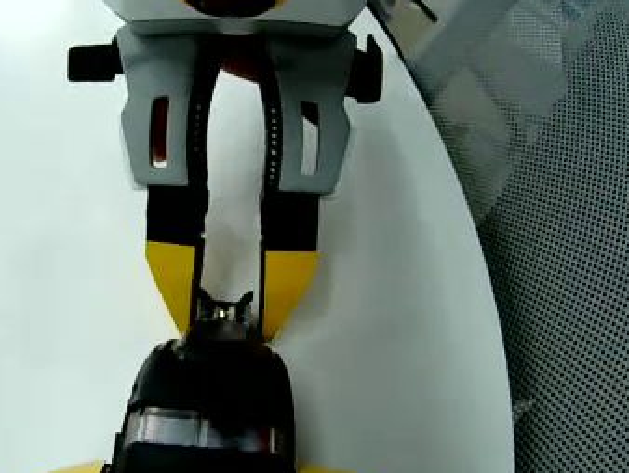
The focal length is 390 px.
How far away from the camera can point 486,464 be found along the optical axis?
0.166m

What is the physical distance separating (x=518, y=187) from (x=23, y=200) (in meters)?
0.334

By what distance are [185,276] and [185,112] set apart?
68 mm

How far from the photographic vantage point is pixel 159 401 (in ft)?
0.270

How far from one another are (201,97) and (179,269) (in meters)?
0.072

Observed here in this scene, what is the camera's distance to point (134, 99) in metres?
0.140

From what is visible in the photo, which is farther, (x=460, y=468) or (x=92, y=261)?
(x=92, y=261)

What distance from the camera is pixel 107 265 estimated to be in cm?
18.4

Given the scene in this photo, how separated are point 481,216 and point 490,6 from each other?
187 mm

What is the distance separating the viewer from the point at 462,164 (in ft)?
1.022

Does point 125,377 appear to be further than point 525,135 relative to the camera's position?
No

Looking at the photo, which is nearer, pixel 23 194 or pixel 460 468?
pixel 460 468

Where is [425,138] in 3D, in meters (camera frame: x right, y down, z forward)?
(0.086, -0.074, 0.288)

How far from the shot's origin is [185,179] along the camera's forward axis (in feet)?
0.488

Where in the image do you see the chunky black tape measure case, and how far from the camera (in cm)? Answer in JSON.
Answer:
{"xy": [200, 455], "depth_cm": 7.4}

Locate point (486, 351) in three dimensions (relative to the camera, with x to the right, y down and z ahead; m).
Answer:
(0.099, 0.060, 0.201)

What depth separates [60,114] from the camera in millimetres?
243

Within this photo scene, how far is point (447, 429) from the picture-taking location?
17.3 cm
